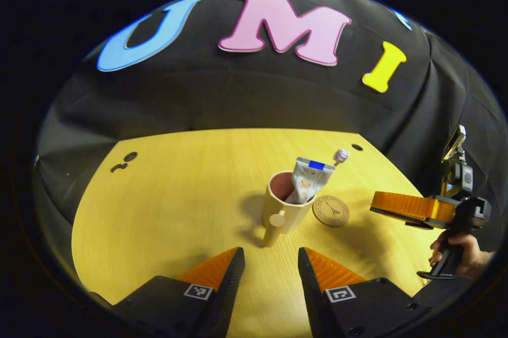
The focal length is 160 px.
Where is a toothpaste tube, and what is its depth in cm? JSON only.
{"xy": [312, 172], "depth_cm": 19.3}
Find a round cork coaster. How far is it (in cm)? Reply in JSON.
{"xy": [329, 207], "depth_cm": 34.9}
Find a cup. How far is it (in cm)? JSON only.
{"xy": [282, 215], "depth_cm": 21.6}
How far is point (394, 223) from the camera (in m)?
0.33
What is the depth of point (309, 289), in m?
0.08
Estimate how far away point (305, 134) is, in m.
0.61
